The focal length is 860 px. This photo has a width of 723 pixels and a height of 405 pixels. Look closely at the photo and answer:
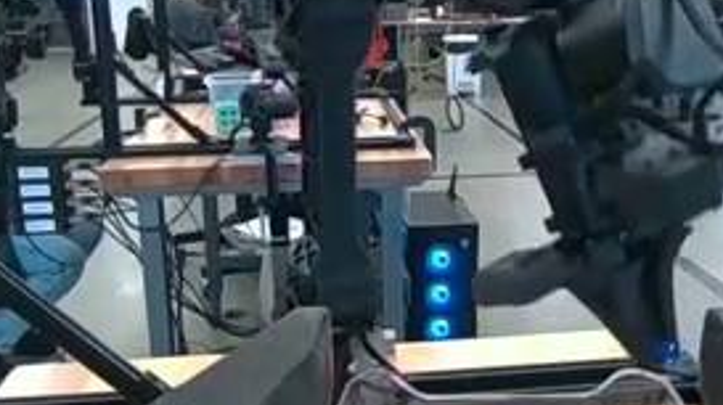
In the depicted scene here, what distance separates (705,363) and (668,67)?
1.142 feet

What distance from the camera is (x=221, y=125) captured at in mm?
2291

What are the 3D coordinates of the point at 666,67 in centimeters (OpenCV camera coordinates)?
(15.3, -6.8, 42.0)

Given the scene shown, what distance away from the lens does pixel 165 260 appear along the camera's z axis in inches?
85.01

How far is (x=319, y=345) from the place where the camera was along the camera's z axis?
9.7cm

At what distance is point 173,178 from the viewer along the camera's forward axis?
201.1 centimetres

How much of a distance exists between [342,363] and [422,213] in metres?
2.030

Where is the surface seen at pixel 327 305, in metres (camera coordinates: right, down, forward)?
(-0.029, 0.092, 0.781)

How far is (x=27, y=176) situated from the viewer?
6.971ft

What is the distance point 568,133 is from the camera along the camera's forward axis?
0.480 meters

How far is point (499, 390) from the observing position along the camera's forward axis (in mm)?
869

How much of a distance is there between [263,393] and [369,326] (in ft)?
2.447

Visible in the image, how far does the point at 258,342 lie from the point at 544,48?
40.9 centimetres

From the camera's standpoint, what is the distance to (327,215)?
76.3cm

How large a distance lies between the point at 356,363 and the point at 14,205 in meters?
1.531

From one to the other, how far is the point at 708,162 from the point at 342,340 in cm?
44.9

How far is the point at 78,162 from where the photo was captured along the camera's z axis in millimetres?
2123

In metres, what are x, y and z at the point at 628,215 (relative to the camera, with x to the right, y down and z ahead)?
(0.147, 0.007, 0.462)
